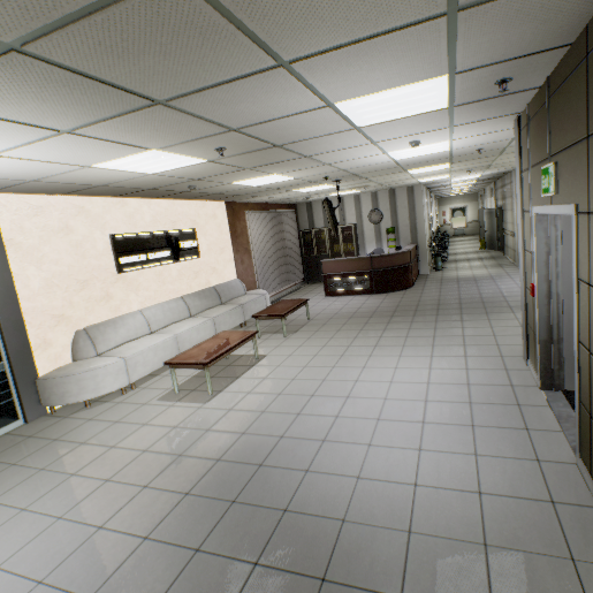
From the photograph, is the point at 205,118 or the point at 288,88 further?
the point at 205,118

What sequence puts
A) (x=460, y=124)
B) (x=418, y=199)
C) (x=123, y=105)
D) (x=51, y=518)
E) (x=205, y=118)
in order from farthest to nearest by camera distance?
1. (x=418, y=199)
2. (x=460, y=124)
3. (x=51, y=518)
4. (x=205, y=118)
5. (x=123, y=105)

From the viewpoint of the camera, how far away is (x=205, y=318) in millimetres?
8197

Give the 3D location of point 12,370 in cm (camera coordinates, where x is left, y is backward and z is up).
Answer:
(402, -547, -104)

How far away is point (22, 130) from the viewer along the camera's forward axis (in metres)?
2.97

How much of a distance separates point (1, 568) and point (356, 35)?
14.8 feet

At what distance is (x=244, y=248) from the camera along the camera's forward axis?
1133cm

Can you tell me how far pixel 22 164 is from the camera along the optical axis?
3.95m

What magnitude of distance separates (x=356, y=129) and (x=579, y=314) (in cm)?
293

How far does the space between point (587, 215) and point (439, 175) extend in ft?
29.9

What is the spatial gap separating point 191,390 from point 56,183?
351cm

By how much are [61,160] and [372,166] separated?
206 inches

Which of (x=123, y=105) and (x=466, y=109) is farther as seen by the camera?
(x=466, y=109)

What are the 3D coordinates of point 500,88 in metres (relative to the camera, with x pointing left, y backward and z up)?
(-1.79, -3.10, 1.83)

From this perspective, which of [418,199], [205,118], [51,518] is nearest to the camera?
[205,118]

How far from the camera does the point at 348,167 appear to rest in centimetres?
693

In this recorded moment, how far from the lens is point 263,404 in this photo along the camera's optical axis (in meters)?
5.04

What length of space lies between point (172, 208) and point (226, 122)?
564cm

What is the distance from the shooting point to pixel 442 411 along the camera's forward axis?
4.18 metres

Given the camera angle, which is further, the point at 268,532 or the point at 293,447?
the point at 293,447

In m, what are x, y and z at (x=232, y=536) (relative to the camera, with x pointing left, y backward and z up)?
(0.49, -2.92, -1.85)

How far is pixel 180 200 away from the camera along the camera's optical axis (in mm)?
8800

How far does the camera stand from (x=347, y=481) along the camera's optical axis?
3.30 metres
